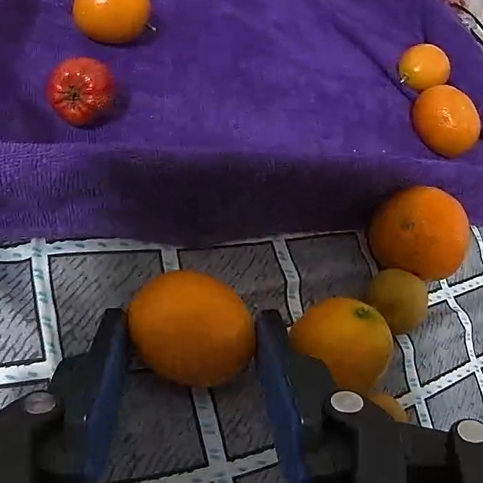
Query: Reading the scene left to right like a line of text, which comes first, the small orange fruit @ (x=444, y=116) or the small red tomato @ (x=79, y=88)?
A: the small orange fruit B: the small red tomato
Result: B
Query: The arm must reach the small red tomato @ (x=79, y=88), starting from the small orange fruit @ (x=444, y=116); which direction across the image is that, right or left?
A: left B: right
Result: A
